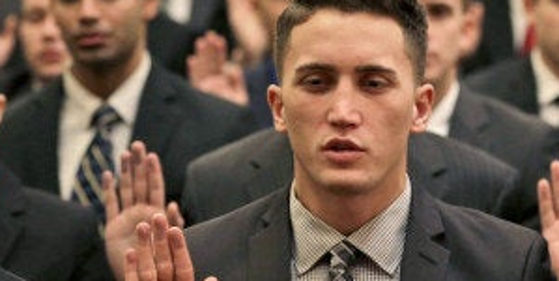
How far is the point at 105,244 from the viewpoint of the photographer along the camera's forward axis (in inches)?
246

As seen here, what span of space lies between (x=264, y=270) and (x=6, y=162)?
9.20 feet

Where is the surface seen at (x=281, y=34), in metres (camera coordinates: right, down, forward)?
(0.00, -0.26, 4.93)

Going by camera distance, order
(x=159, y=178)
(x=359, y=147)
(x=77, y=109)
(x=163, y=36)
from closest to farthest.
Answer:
(x=359, y=147)
(x=159, y=178)
(x=77, y=109)
(x=163, y=36)

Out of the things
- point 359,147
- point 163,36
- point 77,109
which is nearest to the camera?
point 359,147

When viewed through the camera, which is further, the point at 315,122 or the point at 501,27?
the point at 501,27

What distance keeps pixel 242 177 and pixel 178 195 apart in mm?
915

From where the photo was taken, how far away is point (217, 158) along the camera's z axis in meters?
6.39

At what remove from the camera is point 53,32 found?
29.2ft

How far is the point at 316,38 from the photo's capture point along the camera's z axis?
15.7 ft

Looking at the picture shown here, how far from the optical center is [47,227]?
6.29m

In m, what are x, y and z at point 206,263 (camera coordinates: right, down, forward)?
(-0.18, 0.30, 4.85)

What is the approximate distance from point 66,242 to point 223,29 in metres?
3.96

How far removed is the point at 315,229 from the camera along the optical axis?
480 cm

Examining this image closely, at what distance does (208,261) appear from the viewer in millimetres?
4855

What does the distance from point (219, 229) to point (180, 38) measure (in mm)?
4236

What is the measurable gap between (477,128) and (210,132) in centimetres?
99

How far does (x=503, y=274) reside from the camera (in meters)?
4.75

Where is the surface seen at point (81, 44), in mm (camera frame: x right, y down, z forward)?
(-758, -368, 7620)

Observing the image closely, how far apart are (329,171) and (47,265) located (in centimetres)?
174

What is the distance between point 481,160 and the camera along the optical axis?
638 cm

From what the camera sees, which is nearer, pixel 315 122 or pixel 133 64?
pixel 315 122
